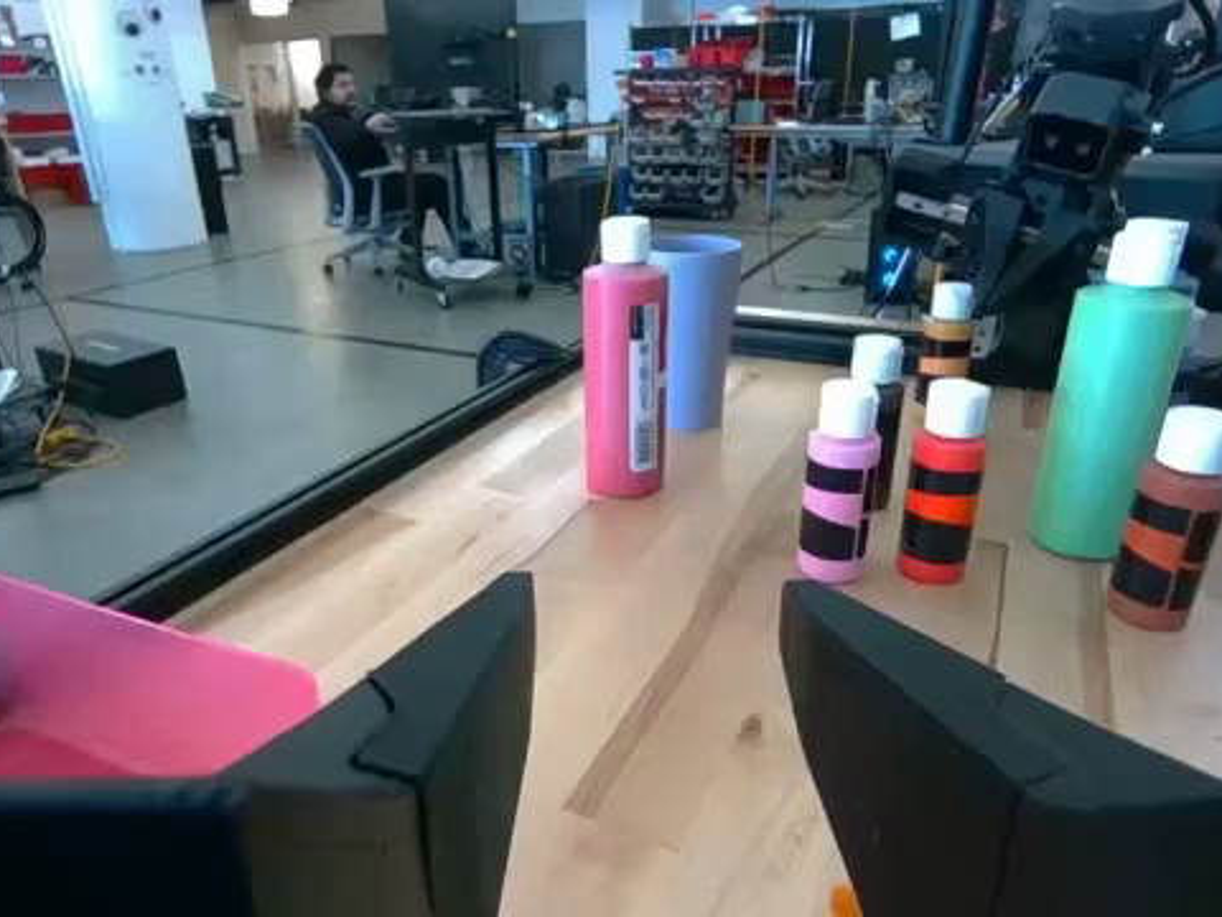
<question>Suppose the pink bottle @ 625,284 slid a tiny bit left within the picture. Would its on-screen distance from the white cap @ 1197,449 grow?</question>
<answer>yes</answer>
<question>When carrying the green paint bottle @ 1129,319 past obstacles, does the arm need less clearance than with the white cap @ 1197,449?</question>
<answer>no</answer>
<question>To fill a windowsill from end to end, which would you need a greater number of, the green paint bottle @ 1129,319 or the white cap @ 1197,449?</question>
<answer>the white cap</answer>
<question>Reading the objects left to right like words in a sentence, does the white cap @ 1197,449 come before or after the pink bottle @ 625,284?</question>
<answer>after</answer>
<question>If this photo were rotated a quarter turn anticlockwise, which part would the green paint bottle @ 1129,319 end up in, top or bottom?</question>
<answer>top</answer>
